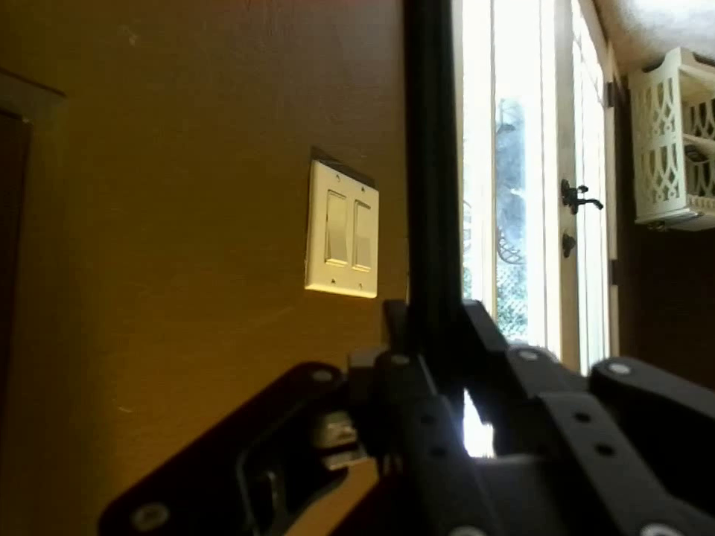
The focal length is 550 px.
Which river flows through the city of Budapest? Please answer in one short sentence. The Danube flows through Budapest.
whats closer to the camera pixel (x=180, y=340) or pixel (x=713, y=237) pixel (x=180, y=340)
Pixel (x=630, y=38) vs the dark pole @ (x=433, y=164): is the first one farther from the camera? yes
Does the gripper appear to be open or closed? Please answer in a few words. It appears closed.
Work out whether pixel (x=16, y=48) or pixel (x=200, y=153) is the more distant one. pixel (x=200, y=153)
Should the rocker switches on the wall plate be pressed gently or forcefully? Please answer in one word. Gently
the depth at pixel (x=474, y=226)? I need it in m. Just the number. 0.950
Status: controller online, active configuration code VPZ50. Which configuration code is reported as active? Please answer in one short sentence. The active configuration code is VPZ50.
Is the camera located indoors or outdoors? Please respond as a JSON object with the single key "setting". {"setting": "indoors"}
